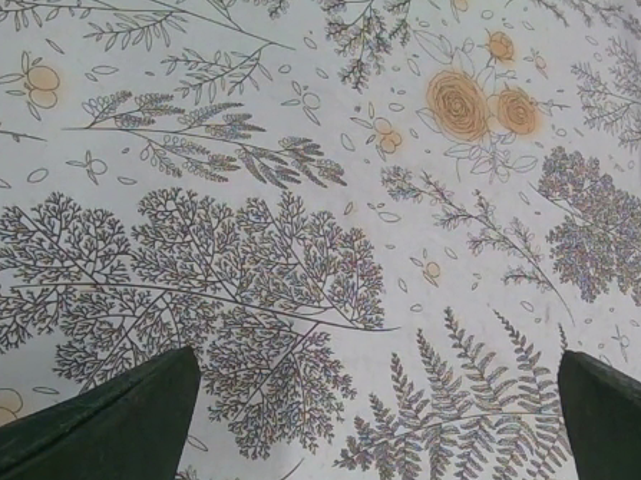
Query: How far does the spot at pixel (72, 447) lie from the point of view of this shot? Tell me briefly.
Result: The spot at pixel (72, 447) sits 3.6 inches from the camera.
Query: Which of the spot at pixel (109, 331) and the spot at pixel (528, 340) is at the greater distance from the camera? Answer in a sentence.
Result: Of the spot at pixel (109, 331) and the spot at pixel (528, 340), the more distant from the viewpoint is the spot at pixel (528, 340).
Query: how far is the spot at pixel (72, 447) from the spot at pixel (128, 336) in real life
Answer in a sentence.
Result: The segment joining the spot at pixel (128, 336) and the spot at pixel (72, 447) has a length of 5.3 inches.
